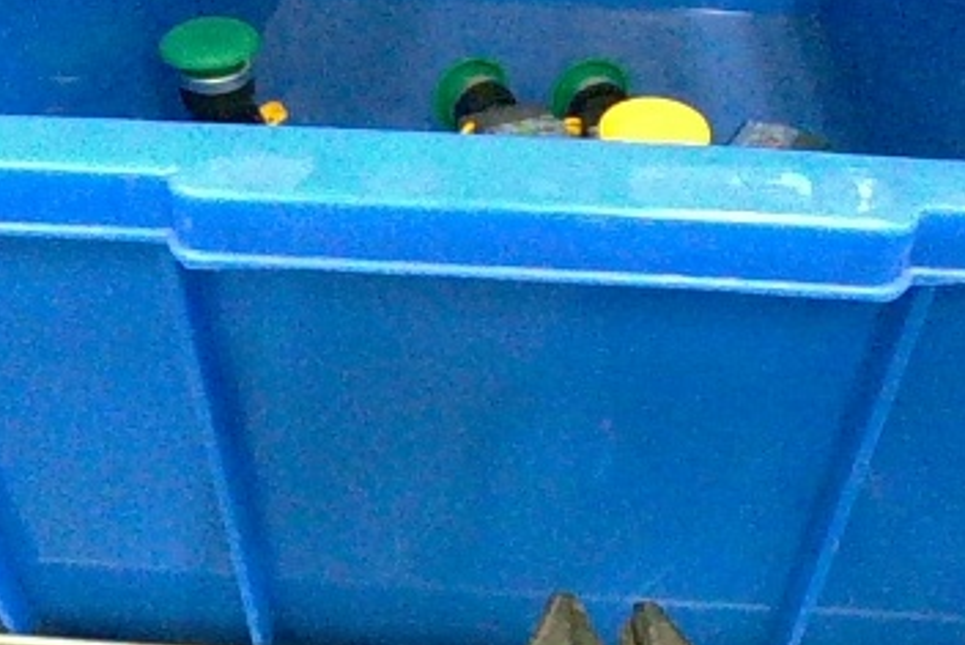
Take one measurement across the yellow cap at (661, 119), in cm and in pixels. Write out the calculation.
Real size ≈ 3.8 cm
Edge pixels: (604, 117), (706, 122)
Apparent size = √((706 − 604)² + (122 − 117)²) = 102 px
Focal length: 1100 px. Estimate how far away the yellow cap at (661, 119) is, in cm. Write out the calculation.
Depth = focal length × real size ÷ apparent size = 1100 × 3.8 ÷ 102 = 41.0 cm
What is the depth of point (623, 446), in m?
0.227
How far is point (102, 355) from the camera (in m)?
0.221
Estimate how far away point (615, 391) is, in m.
0.217
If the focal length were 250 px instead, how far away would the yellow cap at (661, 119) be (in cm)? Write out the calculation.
Depth = focal length × real size ÷ apparent size = 250 × 3.8 ÷ 102 = 9.3 cm
